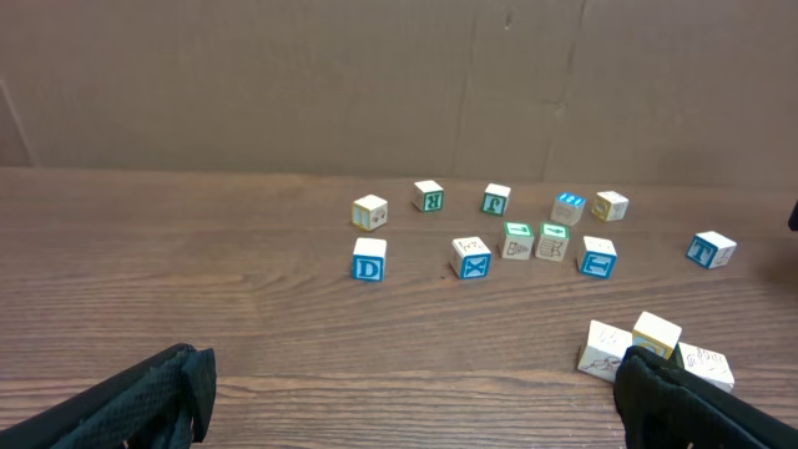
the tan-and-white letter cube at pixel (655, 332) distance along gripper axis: 17.5 centimeters
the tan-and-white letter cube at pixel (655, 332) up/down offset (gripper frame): 14.1 centimeters down
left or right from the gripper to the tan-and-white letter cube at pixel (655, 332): Right
